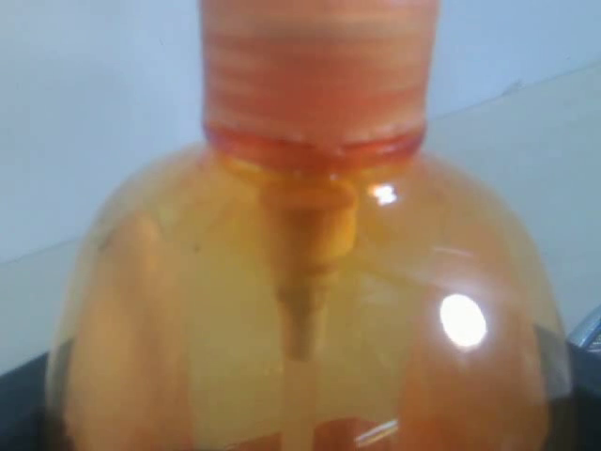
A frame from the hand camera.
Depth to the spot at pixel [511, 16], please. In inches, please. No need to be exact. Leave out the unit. 17
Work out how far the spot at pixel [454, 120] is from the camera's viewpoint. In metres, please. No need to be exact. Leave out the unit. 0.49
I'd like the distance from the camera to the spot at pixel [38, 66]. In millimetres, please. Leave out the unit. 424
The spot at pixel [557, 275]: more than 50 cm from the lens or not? No
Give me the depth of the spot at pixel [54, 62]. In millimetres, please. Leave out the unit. 424
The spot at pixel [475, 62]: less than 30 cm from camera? No
